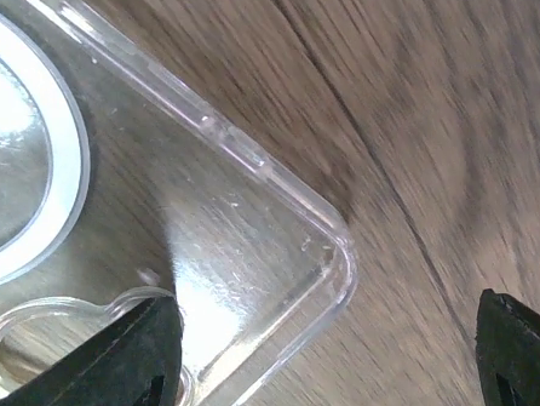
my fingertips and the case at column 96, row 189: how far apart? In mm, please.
51 millimeters.
